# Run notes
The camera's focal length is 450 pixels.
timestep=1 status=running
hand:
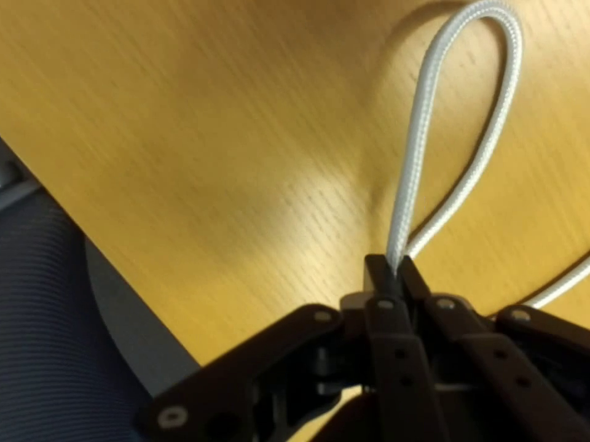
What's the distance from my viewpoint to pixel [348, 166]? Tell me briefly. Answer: Depth: 21.4 cm.
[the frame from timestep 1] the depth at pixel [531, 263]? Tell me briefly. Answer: Close to 22.6 cm.
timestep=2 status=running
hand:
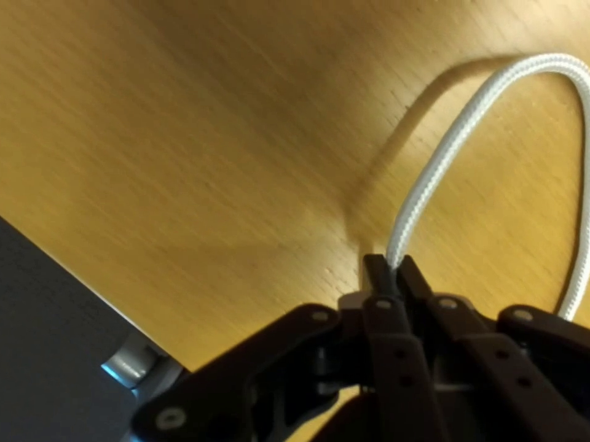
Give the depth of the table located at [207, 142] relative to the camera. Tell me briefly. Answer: 18.3 cm.
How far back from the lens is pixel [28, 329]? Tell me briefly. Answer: 125.6 cm.
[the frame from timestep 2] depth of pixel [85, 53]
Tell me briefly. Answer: Somewhere near 17.3 cm.
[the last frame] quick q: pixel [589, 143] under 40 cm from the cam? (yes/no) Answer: Yes.
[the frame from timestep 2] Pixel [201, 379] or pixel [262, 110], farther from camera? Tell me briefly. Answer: Pixel [262, 110].
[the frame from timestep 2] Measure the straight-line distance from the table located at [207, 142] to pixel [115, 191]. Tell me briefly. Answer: 4.6 cm
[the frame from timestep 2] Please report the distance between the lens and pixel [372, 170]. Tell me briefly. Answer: Roughly 18.3 cm from the viewpoint.
